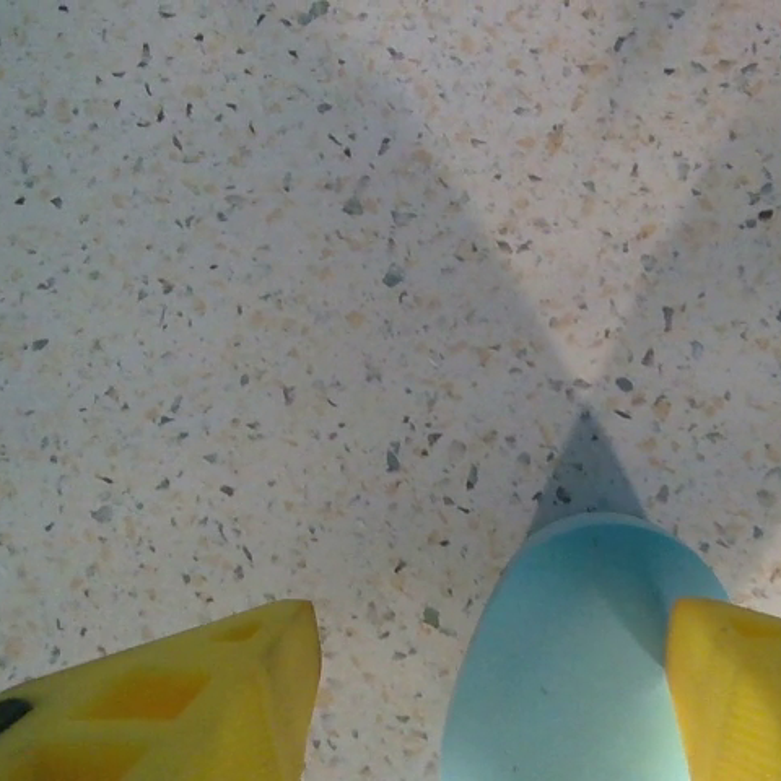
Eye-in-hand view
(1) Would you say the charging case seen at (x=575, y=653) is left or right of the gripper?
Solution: right
